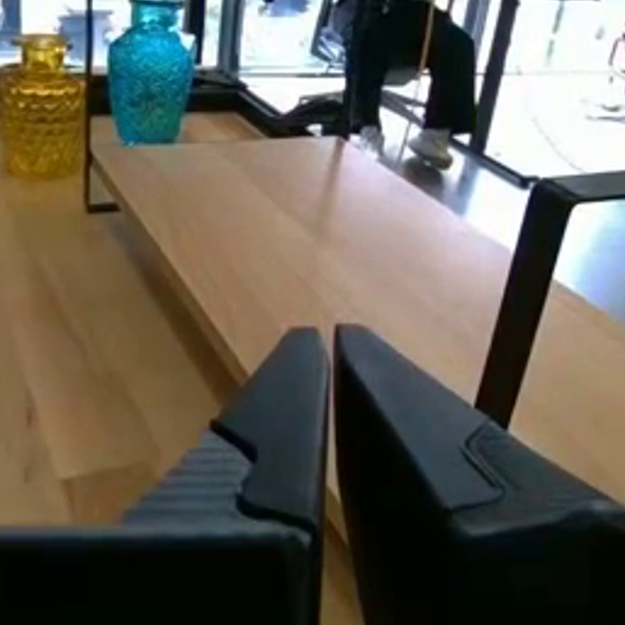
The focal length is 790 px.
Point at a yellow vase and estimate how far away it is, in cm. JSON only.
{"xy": [40, 93], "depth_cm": 58.9}
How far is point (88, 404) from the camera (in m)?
0.364
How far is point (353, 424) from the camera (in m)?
0.085
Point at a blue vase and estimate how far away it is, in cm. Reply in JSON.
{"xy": [149, 54], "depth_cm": 63.5}
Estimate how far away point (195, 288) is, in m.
0.382
